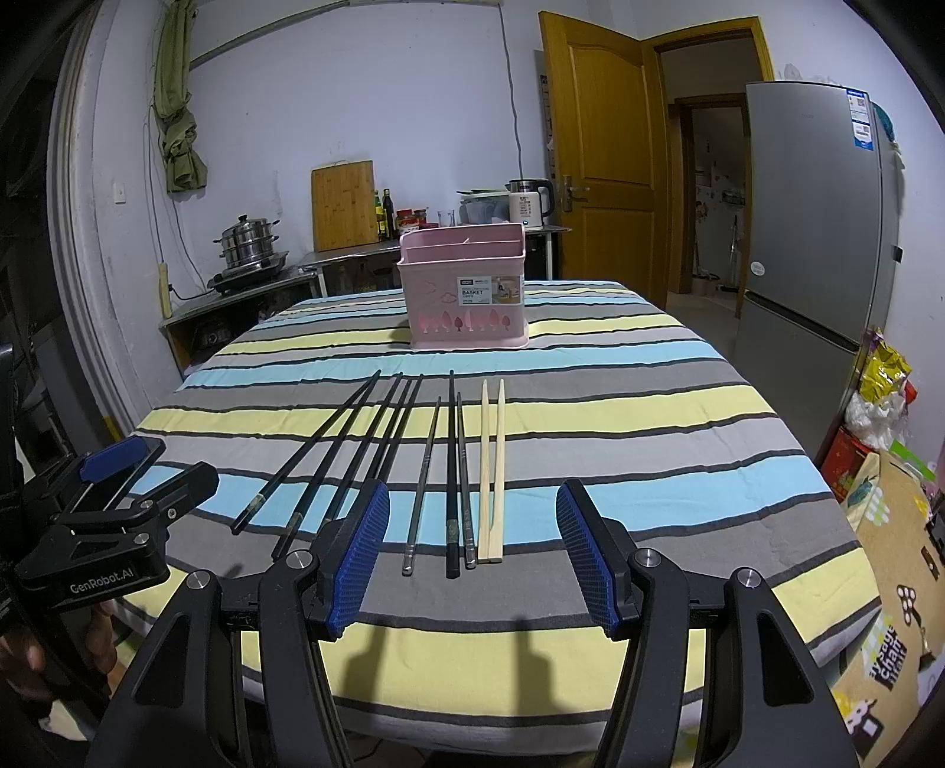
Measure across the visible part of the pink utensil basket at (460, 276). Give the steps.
Actual size ≈ 13.7 cm
Edges: (403, 289), (523, 285)
Apparent size = √((523 − 403)² + (289 − 285)²) = 120 px
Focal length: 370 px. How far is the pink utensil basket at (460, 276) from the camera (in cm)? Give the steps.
Depth = focal length × actual size ÷ apparent size = 370 × 13.7 ÷ 120 = 42.2 cm
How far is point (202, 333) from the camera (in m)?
1.289
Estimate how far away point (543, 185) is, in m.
1.379
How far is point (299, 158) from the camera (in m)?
1.356
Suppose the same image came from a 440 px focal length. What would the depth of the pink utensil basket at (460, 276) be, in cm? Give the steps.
Depth = focal length × actual size ÷ apparent size = 440 × 13.7 ÷ 120 = 50.2 cm
